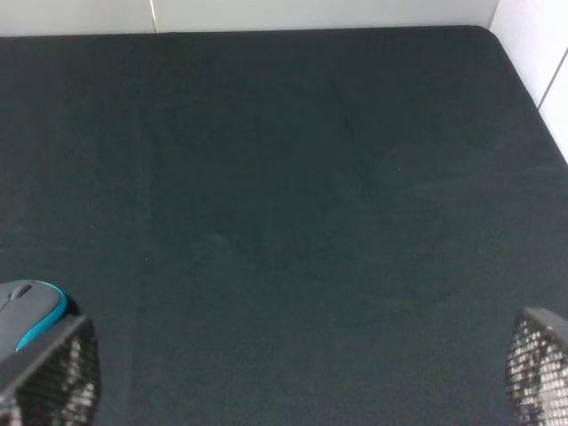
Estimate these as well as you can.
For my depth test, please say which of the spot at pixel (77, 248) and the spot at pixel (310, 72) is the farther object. The spot at pixel (310, 72)
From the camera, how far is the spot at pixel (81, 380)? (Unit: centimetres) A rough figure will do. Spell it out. Eleven centimetres
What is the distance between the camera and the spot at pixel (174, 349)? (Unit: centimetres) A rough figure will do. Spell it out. Thirty-nine centimetres
